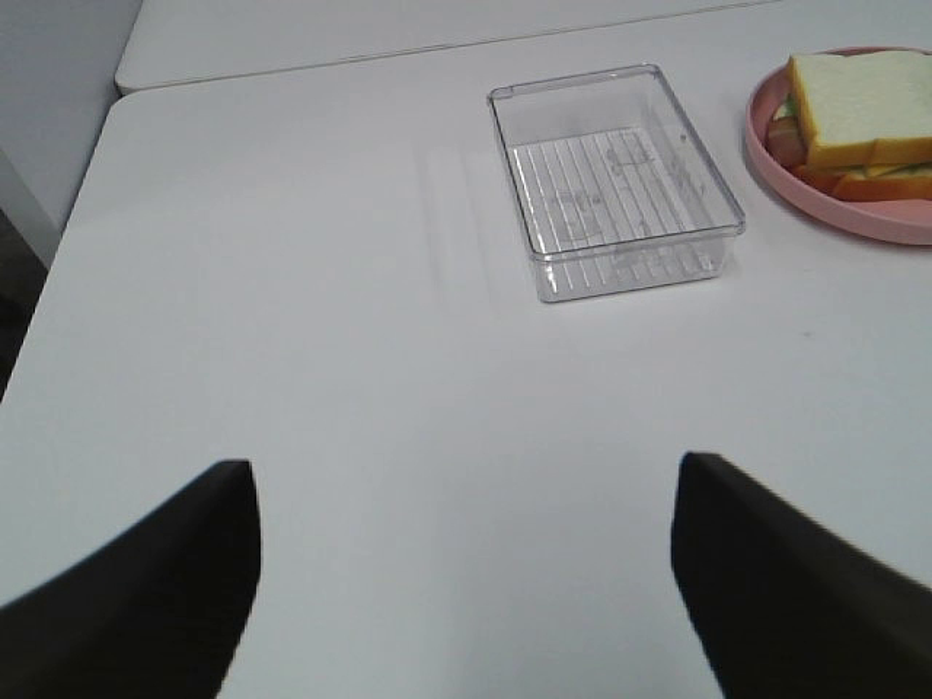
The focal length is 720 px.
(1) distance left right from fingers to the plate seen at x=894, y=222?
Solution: 278 mm right
